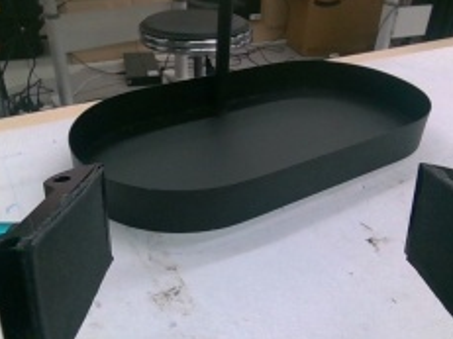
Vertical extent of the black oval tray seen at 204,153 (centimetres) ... 3.7
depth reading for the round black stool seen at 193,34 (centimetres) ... 114.6
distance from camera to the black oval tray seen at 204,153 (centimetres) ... 33.4
